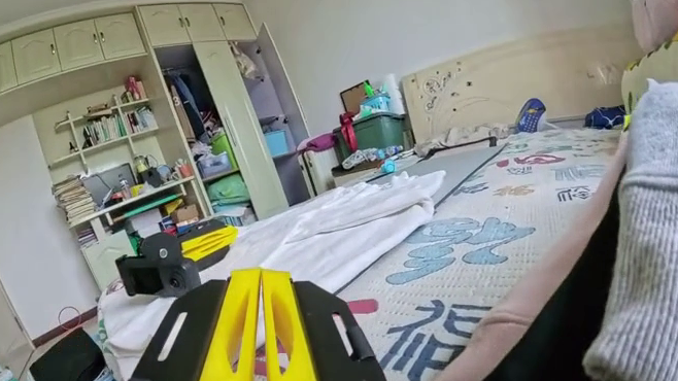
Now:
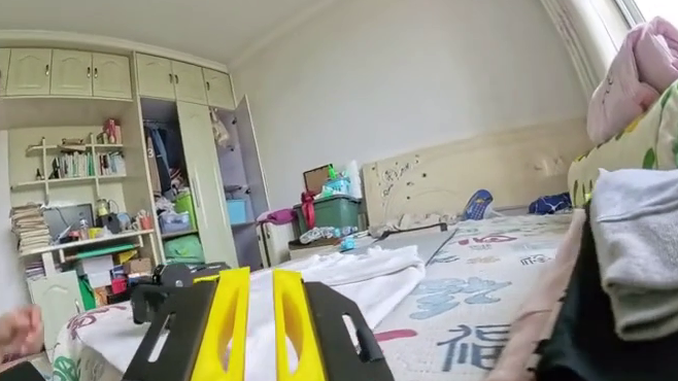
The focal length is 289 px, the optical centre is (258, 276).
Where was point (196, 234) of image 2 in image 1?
[238, 173]
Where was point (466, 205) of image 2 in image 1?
[518, 116]
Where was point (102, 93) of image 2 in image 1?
[114, 54]
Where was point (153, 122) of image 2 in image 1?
[173, 69]
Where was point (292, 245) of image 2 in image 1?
[335, 172]
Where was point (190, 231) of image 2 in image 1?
[231, 170]
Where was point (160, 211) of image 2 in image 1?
[197, 157]
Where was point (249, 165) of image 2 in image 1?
[282, 93]
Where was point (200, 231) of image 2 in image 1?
[241, 169]
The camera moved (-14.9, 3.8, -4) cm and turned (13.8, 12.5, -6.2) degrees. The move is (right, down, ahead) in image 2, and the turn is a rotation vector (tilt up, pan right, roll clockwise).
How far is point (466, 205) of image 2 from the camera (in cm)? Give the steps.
In image 1: (518, 116)
Lens distortion: too large to triangulate
Depth by eye ≈ 223.7 cm
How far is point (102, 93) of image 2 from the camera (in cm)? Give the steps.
In image 1: (114, 54)
Lens distortion: too large to triangulate
Depth by eye ≈ 279.4 cm
